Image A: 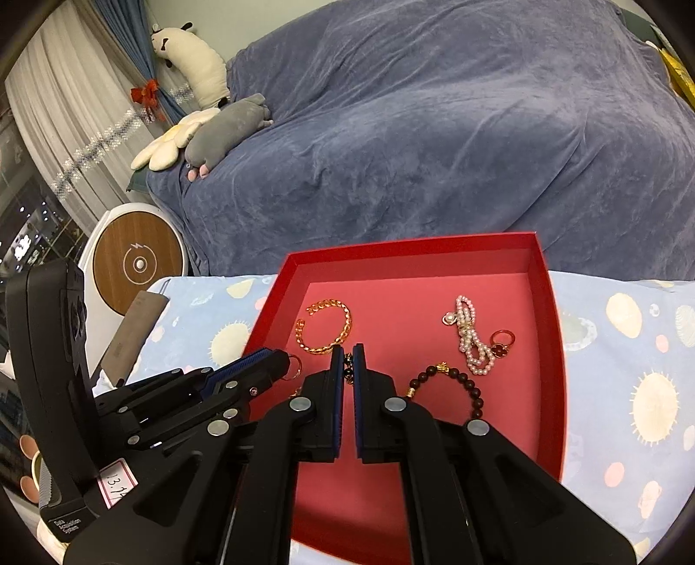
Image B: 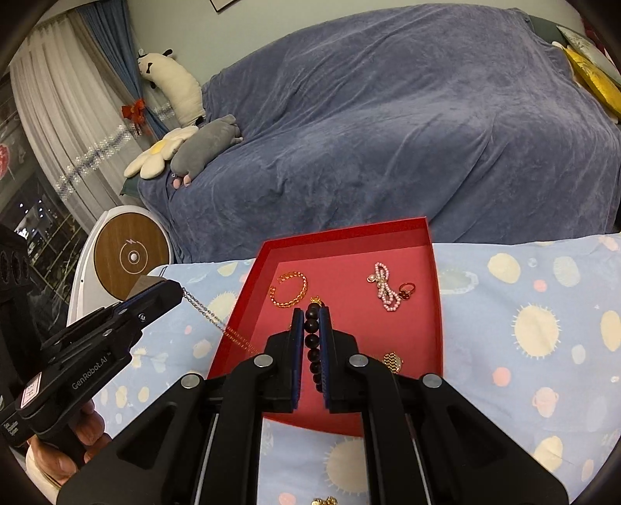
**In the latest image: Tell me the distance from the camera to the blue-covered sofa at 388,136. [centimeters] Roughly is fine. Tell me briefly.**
It's roughly 60 cm from the lens.

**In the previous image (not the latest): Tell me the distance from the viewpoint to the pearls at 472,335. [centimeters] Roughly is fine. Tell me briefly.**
Estimated at 18 cm.

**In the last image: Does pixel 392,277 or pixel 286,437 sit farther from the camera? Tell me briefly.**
My answer is pixel 392,277.

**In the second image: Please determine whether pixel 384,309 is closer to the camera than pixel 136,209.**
Yes.

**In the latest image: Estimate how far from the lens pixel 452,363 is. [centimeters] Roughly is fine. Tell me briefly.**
19 cm.

